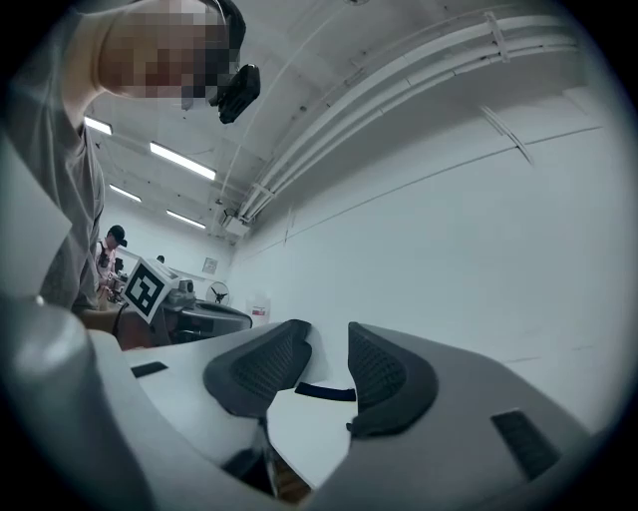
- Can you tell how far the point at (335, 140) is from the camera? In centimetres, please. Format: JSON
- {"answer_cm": 121.8}
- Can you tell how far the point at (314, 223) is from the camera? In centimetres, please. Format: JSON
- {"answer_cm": 163.2}
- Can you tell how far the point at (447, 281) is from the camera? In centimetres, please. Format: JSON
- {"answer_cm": 60.2}
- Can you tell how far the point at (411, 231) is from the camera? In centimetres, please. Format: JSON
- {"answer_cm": 82.9}
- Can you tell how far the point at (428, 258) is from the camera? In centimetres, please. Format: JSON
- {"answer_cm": 70.8}
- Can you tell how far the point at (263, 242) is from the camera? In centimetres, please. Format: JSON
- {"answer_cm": 270.3}
